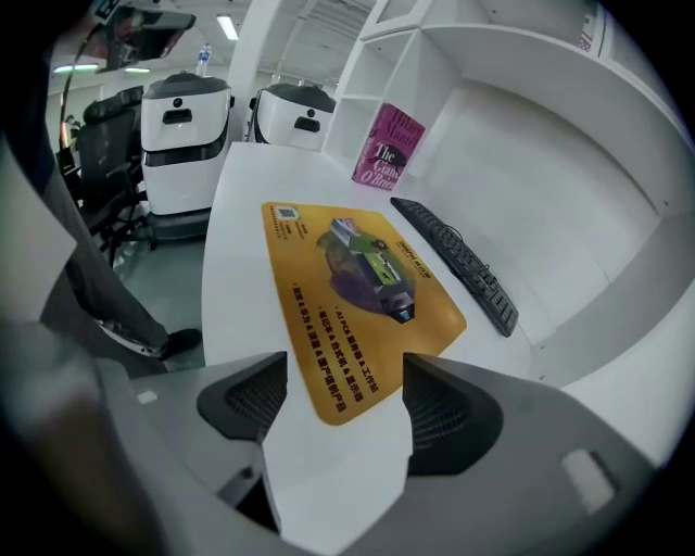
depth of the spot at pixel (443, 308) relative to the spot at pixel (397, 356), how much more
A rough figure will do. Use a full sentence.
The depth gap between the spot at pixel (397, 356) and the farther spot at pixel (443, 308) is 3 in.
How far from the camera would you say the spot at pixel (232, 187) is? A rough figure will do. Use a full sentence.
Seen from the camera, the spot at pixel (232, 187) lies at a depth of 9 in.
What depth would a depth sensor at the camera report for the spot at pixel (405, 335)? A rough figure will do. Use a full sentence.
Along the camera's viewing axis, the spot at pixel (405, 335) is 7 in out.
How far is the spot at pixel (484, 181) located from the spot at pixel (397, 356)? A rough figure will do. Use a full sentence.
The straight-line distance between the spot at pixel (484, 181) and the spot at pixel (397, 356) is 22 in.
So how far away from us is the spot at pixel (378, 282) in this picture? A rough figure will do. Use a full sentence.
Looking through the camera, the spot at pixel (378, 282) is about 8 in away.
